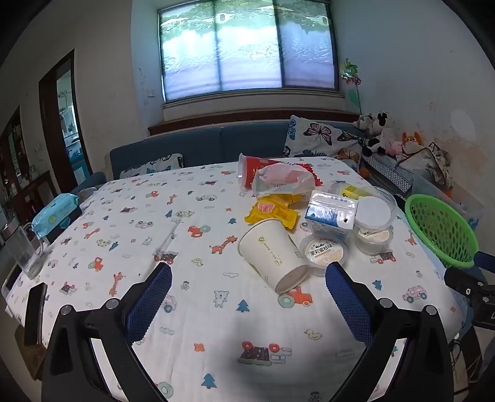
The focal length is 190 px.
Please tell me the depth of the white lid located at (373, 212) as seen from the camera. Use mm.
around 279 mm
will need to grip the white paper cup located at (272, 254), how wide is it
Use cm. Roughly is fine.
around 6 cm
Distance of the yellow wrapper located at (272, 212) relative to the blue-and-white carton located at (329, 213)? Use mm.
around 139 mm
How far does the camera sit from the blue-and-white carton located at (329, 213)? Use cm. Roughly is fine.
around 22 cm
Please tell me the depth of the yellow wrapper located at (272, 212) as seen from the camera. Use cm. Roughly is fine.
around 35 cm
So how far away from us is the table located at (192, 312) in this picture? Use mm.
around 213 mm
